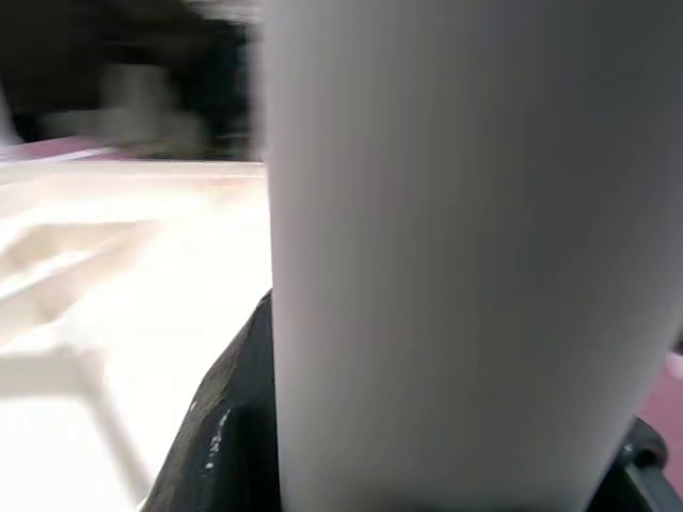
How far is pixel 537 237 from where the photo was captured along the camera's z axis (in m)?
0.043

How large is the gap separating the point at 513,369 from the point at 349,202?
2.7 centimetres

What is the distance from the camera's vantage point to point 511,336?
48mm

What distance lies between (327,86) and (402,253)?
0.019 m

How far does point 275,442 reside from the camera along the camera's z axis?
61 mm

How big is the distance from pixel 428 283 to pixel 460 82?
2.1cm

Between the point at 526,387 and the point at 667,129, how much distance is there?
3.1cm

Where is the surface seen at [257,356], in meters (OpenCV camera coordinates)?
(-0.014, 0.017, 0.067)

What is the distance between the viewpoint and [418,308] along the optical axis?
49 millimetres

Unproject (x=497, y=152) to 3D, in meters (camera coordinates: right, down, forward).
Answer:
(0.014, -0.009, 0.040)

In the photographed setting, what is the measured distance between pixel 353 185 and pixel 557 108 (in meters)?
0.020

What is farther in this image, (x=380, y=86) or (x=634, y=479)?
(x=634, y=479)

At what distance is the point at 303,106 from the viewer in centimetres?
4.5

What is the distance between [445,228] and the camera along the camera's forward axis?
1.74 inches

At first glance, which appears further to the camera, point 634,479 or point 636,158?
point 634,479

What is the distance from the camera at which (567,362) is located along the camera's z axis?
0.050m

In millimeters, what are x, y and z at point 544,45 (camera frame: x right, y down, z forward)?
(17, -17, 37)

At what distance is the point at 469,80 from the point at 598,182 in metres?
0.016

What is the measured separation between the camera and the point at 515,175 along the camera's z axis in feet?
0.134

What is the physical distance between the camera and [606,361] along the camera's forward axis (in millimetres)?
51
